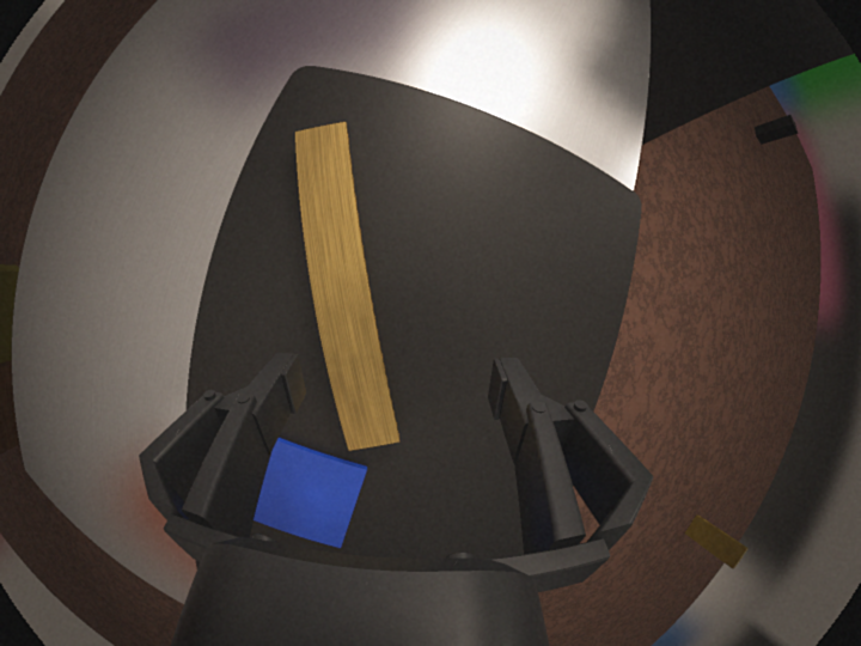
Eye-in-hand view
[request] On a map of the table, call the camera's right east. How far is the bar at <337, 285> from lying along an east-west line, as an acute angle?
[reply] 80 degrees
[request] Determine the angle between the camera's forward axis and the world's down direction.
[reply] 10 degrees
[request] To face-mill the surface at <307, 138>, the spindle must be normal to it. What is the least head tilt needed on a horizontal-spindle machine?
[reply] 90 degrees
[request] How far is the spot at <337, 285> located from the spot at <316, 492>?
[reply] 0.15 m
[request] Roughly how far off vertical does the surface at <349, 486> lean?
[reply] 90 degrees
